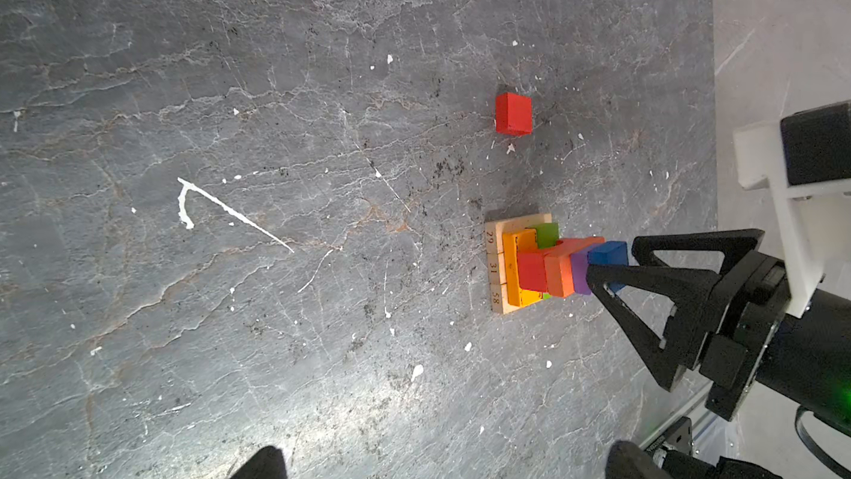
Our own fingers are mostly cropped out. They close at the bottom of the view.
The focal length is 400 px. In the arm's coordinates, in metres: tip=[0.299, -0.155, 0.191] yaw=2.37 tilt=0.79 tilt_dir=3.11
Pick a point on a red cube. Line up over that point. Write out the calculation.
Red cube: pixel (514, 107)
Spot straight below the gripper: (259, 342)
Offset right in the picture: about 0.196 m
Offset up in the picture: about 0.166 m
Picture right, in the arm's axes = (cos(yaw), sin(yaw)) = (cos(2.37), sin(2.37)) = (-0.717, 0.697)
Picture up, in the arm's axes = (-sin(yaw), cos(yaw)) = (-0.697, -0.717)
Move = offset right * picture right + offset up * picture up = 0.196 * (-0.717, 0.697) + 0.166 * (-0.697, -0.717) = (-0.256, 0.018) m
Goal = tip + move = (0.299, -0.155) + (-0.256, 0.018) = (0.043, -0.137) m
Length of the move = sqrt((-0.256)^2 + 0.018^2) = 0.257 m
Lined up before moving (within 0.02 m)? 0.257 >= 0.02, so no
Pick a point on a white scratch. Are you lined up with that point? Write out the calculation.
White scratch: pixel (187, 185)
Spot straight below the gripper: (259, 342)
Offset right in the picture: about -0.038 m
Offset up in the picture: about 0.083 m
Picture right, in the arm's axes = (cos(yaw), sin(yaw)) = (cos(2.37), sin(2.37)) = (-0.717, 0.697)
Picture up, in the arm's axes = (-sin(yaw), cos(yaw)) = (-0.697, -0.717)
Move = offset right * picture right + offset up * picture up = -0.038 * (-0.717, 0.697) + 0.083 * (-0.697, -0.717) = (-0.031, -0.086) m
Goal = tip + move = (0.299, -0.155) + (-0.031, -0.086) = (0.268, -0.241) m
Length of the move = sqrt((-0.031)^2 + (-0.086)^2) = 0.091 m
Lined up (within 0.02 m)? 0.091 >= 0.02, so no
